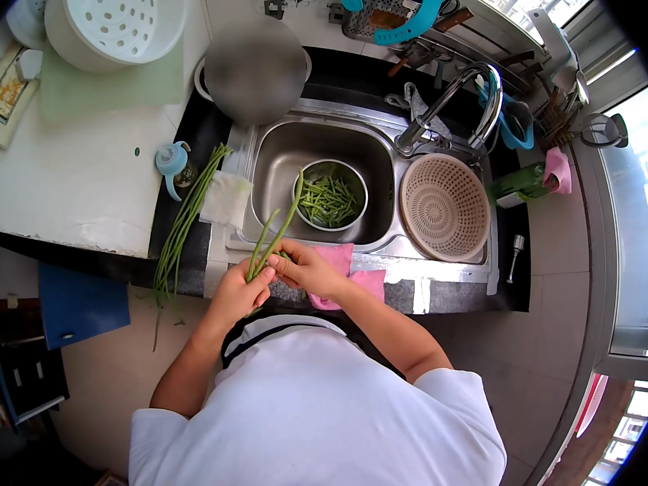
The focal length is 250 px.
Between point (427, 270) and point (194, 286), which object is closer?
point (194, 286)

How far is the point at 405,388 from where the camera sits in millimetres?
227

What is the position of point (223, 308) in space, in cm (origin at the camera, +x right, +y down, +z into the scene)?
(-13.2, 8.7, 30.2)

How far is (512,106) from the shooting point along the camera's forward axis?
42.5cm

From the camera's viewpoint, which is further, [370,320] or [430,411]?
[370,320]

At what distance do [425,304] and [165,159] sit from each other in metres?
0.664

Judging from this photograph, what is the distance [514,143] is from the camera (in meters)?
0.443

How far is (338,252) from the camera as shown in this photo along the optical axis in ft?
1.781

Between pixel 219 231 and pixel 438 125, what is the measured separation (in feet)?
2.206

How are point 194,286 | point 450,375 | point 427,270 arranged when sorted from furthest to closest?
point 427,270 → point 194,286 → point 450,375

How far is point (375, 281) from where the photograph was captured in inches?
21.58

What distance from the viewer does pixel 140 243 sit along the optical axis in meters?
0.388

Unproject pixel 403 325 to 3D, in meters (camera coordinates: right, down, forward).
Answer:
(0.119, 0.121, 0.345)

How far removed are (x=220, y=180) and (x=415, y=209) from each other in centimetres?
53.9

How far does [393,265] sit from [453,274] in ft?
0.607

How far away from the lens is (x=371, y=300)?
36.2 centimetres

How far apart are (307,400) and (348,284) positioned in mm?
190

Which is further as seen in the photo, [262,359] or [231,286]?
[231,286]

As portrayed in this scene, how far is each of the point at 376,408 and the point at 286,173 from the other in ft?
2.234

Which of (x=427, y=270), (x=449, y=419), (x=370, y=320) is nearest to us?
(x=449, y=419)

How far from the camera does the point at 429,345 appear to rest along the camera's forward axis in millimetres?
336

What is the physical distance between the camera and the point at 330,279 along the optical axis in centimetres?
35.3

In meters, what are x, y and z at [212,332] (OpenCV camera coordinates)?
(-0.149, 0.121, 0.296)
